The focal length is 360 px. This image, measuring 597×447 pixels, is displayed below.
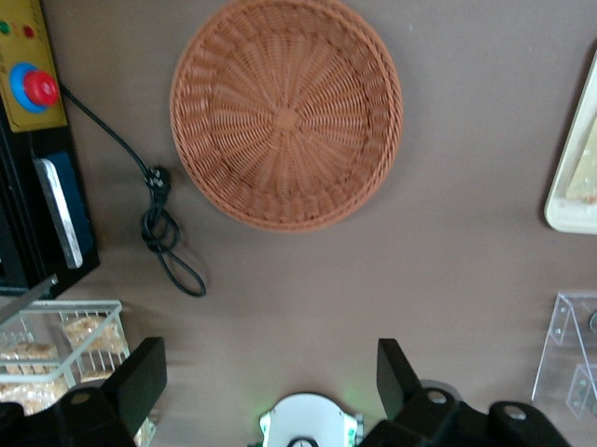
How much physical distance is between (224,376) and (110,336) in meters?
0.215

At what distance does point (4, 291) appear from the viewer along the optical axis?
0.494 m

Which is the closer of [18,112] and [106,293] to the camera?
[18,112]

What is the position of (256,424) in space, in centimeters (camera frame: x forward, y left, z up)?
(72.0, 8.8, -39.2)

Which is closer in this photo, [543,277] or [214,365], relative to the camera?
[543,277]

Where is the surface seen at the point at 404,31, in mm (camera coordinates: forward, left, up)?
(451, -130, 248)

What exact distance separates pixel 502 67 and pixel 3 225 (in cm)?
65.8

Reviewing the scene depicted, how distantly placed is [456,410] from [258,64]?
46.2 centimetres

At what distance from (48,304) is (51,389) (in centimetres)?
15.7

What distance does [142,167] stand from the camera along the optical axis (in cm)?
53.7

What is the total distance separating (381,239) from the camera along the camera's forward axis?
0.555 meters

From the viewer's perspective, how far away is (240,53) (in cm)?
46.3

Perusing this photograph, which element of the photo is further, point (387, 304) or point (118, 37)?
point (387, 304)

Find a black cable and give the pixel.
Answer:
[163,228]

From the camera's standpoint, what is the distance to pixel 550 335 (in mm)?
591

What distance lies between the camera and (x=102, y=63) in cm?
49.5

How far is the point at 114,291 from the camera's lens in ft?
2.069

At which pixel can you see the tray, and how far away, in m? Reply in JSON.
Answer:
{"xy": [575, 196], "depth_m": 0.500}

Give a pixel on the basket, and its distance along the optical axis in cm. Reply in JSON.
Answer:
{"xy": [286, 113], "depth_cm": 48.3}

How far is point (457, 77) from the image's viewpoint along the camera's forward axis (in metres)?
0.466
